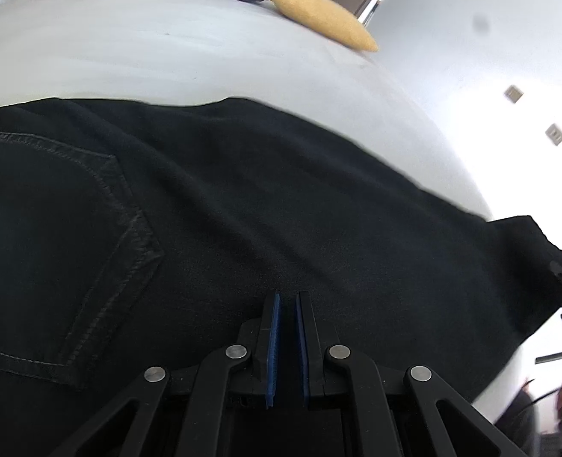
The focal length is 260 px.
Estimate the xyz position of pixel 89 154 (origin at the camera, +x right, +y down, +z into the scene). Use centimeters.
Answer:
(-11.7, -4.6, 12.8)

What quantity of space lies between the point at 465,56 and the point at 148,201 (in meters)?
2.12

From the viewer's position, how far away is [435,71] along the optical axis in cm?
150.9

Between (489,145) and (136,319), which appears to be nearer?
(136,319)

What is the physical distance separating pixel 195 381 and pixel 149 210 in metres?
0.09

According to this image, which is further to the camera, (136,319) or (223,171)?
(223,171)

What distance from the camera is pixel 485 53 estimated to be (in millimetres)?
1075

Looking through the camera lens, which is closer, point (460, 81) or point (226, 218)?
point (226, 218)

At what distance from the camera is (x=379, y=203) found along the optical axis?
189 mm

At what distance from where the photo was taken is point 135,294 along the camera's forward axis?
103 millimetres

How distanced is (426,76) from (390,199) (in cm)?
208.7

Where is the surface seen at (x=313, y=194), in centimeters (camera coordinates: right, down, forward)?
(2.1, -2.2, 17.3)

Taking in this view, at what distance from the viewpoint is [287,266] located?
0.14 metres

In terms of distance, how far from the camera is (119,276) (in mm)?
103

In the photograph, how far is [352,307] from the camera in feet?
0.45

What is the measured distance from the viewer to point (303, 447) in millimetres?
85

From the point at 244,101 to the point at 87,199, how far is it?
153mm

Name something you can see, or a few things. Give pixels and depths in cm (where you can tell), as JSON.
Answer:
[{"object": "pants", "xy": [250, 222], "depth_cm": 14.1}, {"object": "bed", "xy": [166, 51]}]
